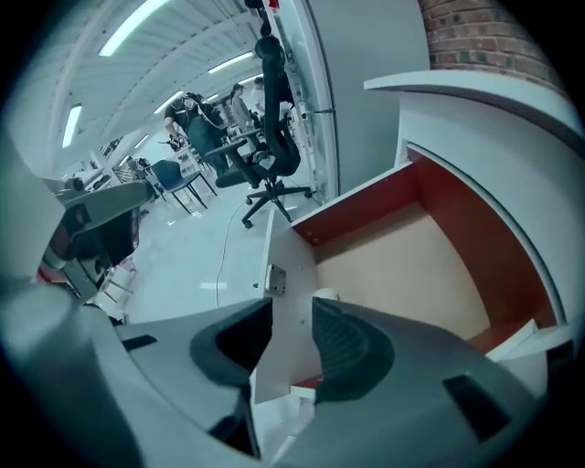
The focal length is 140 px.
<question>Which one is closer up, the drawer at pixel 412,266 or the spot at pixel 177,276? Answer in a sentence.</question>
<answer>It looks like the drawer at pixel 412,266 is nearer.</answer>
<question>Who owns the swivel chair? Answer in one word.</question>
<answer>Unknown</answer>
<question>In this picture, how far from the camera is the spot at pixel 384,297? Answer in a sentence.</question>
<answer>Its depth is about 19.4 centimeters.</answer>
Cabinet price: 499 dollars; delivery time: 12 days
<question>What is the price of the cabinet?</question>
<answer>499 dollars</answer>
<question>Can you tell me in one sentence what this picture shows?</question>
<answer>A gripper's two fingers reach toward an open, empty drawer in a white cabinet, with office chairs and people in a bright room behind.</answer>
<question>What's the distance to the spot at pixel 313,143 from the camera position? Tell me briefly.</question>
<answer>Roughly 79.9 centimeters.</answer>
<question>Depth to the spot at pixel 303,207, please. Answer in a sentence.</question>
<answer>Its depth is about 111.5 centimeters.</answer>
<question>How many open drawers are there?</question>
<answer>Just one</answer>
